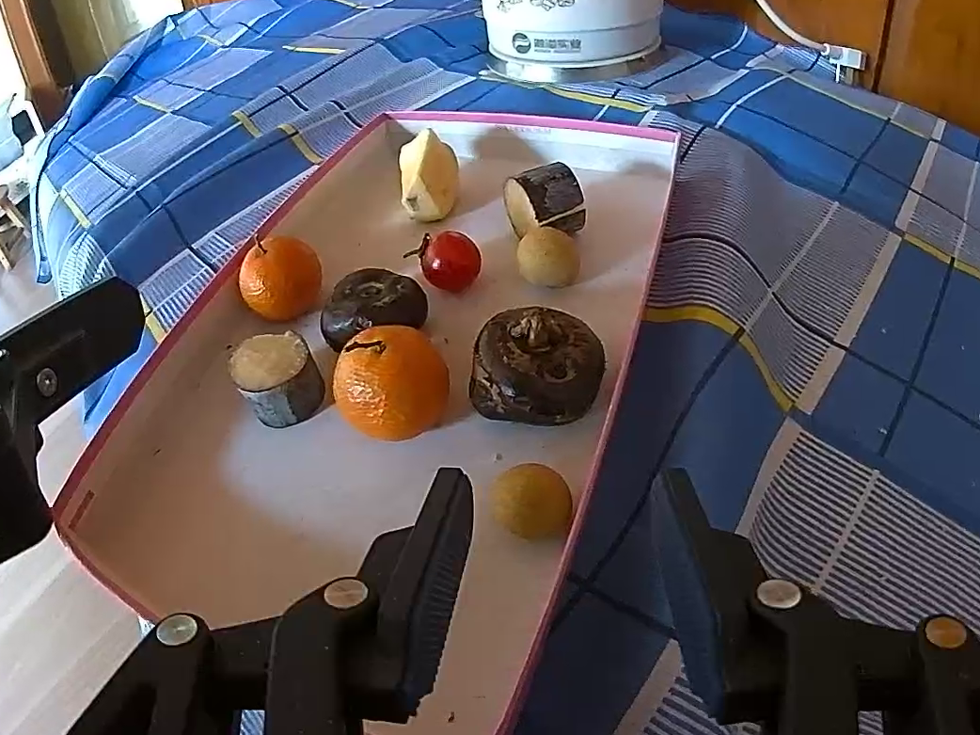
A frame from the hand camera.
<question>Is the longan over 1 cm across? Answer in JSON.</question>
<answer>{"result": true}</answer>
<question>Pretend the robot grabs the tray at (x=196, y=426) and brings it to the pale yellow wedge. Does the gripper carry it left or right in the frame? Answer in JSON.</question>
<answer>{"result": "right"}</answer>
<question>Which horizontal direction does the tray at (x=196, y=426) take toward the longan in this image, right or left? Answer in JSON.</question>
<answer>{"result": "right"}</answer>
